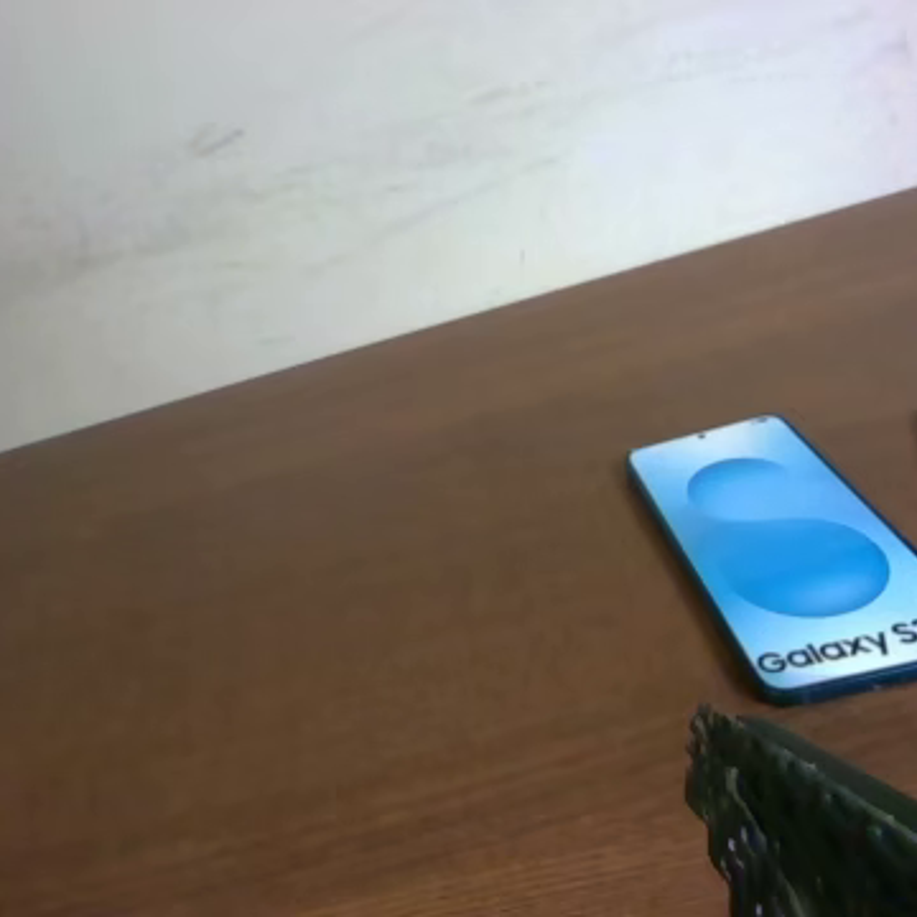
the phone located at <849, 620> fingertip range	26 cm
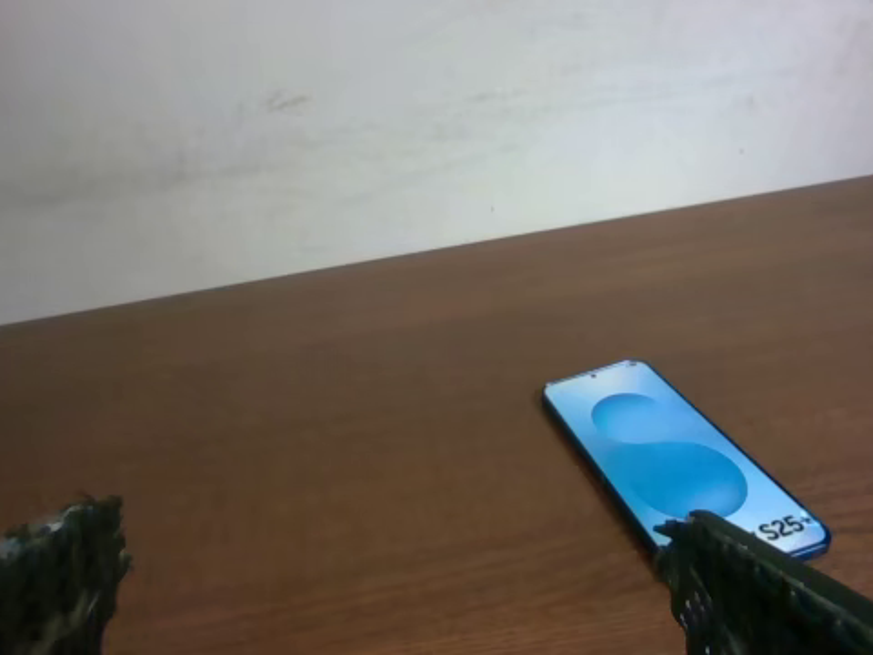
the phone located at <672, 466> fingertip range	27 cm
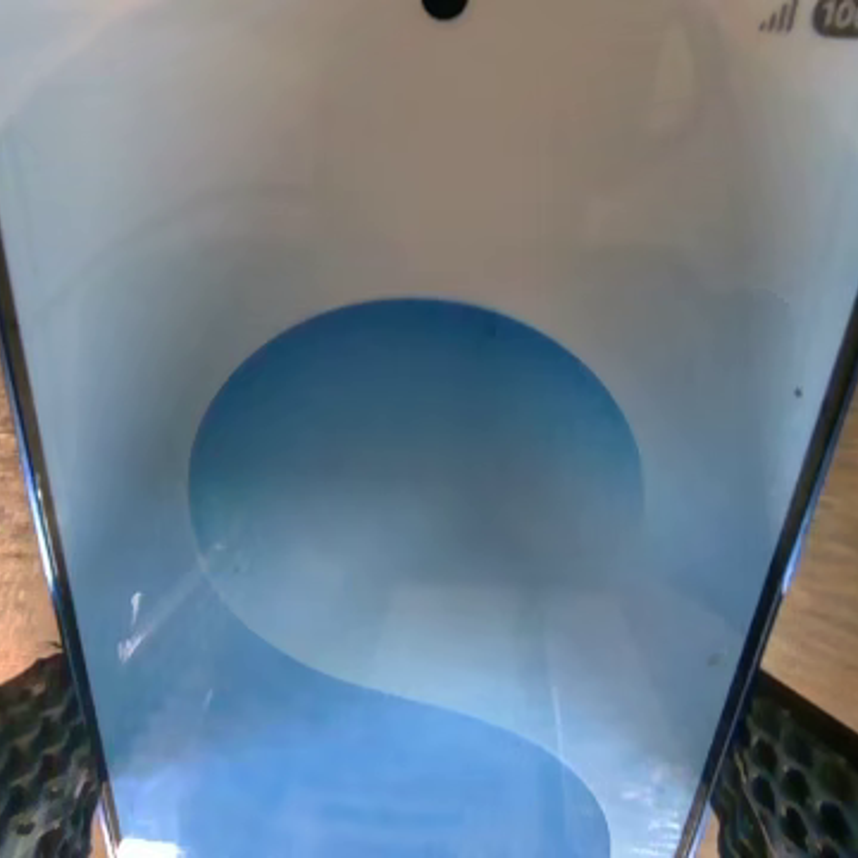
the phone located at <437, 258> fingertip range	6 cm
